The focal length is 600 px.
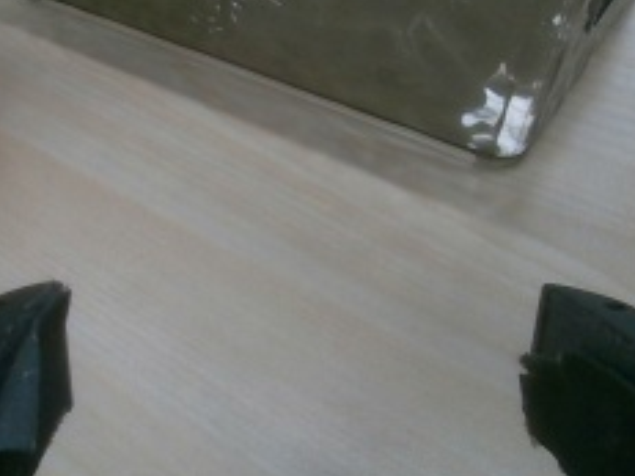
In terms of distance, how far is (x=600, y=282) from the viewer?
0.596 feet

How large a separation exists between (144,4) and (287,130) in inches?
3.54

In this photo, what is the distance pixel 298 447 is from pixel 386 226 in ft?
0.254

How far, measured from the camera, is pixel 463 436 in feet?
0.493

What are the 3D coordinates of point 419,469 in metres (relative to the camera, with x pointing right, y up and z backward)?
(0.024, -0.056, -0.145)

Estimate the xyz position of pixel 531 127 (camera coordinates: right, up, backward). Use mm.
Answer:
(67, 35, -202)

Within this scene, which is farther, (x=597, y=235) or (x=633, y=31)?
(x=633, y=31)

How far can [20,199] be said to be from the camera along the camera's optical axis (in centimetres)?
20.2

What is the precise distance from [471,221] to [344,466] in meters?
0.090

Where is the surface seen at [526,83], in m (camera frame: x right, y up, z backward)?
(0.061, 0.045, -0.189)

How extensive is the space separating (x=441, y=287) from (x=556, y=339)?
0.281 feet

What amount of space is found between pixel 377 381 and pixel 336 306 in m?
0.026

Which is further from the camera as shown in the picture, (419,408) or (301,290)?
(301,290)

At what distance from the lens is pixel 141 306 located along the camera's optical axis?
0.569 ft

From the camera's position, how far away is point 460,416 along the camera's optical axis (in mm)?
154

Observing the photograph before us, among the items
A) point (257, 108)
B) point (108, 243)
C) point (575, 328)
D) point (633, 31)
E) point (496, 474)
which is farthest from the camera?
point (633, 31)

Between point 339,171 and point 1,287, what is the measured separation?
4.65 inches

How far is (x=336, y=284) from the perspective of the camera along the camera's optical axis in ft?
0.589

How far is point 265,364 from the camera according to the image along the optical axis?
0.162 meters

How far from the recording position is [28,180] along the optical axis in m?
0.208

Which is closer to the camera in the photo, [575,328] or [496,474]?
[575,328]

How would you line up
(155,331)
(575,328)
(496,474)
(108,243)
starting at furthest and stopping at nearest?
(108,243), (155,331), (496,474), (575,328)

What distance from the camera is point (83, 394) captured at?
155 millimetres
